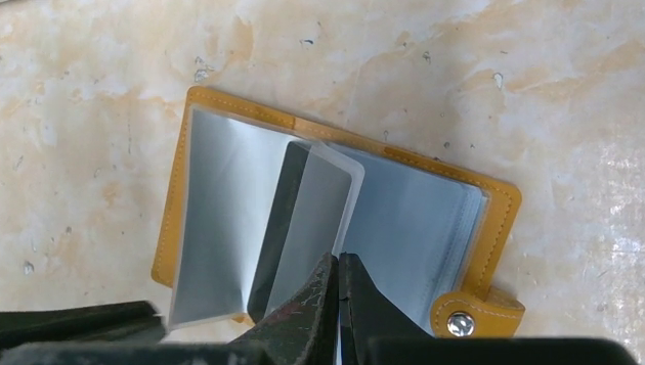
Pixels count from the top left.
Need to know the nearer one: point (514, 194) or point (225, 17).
Point (514, 194) is in front.

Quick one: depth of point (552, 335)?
Point (552, 335) sits about 17.3 cm away.

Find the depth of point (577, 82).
About 15.9 cm.

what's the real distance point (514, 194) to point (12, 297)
roughly 30.4 cm

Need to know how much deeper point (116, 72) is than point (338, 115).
I'd say 4.7 cm.

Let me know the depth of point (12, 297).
Roughly 28.8 cm.

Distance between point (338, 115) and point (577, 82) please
Best guess: 9.6 cm.

